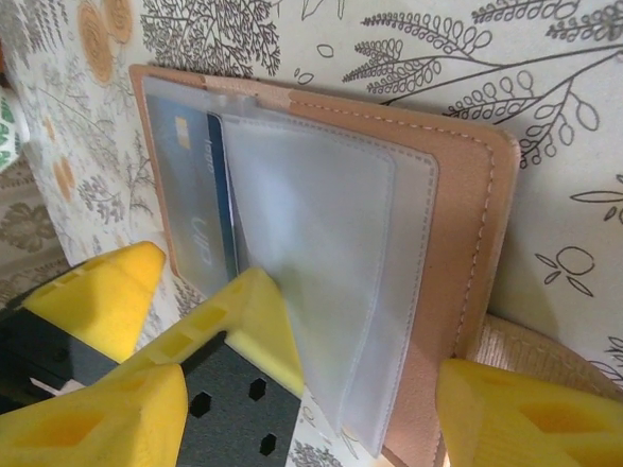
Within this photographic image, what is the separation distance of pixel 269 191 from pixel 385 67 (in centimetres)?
5.3

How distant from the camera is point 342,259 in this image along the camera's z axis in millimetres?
113

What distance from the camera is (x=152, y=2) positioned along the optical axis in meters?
0.152

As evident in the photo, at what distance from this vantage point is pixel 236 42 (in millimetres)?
124

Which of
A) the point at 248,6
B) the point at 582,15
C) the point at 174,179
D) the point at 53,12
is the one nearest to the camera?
the point at 582,15

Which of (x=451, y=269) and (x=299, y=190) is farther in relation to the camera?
(x=299, y=190)

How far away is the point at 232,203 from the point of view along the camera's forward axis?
146mm

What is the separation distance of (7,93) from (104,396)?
437 millimetres

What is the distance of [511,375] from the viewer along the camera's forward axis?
0.081m

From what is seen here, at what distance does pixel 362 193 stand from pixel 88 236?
0.347 meters

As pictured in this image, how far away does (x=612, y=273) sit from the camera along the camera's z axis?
71 millimetres

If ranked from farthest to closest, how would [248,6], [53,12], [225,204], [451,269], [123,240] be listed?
[123,240] > [53,12] > [225,204] > [248,6] > [451,269]

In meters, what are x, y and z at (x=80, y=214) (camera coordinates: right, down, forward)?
(-0.209, -0.017, 0.369)

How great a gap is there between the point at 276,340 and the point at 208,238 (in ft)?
0.199

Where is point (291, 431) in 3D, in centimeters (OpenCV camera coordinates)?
(-0.6, 5.8, 12.3)

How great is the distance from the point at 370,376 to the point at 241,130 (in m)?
0.082

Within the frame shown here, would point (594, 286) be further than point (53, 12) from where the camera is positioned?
No

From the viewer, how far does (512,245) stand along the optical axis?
8.3 cm

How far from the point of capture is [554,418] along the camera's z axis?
72mm

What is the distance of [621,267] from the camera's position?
0.230ft

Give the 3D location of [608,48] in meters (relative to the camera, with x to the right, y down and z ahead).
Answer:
(0.044, -0.028, 0.061)

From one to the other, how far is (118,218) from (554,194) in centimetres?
27.1

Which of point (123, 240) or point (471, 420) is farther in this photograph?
point (123, 240)
